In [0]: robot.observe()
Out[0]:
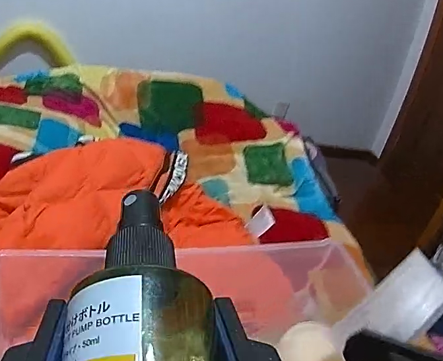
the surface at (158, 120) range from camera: 0.9 m
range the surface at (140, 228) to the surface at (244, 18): 1.8 m
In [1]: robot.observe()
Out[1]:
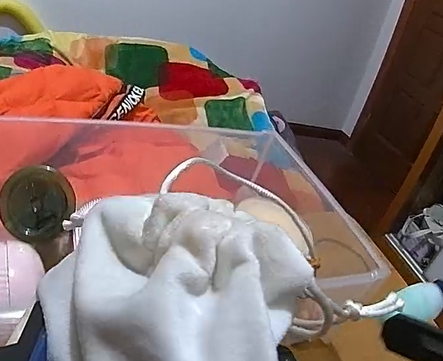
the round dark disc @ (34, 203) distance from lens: 0.2 m
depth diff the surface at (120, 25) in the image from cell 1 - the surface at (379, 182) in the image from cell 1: -0.7 m
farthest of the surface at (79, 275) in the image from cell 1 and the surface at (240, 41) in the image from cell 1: the surface at (240, 41) in the image from cell 1
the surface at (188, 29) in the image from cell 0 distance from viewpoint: 1.7 m
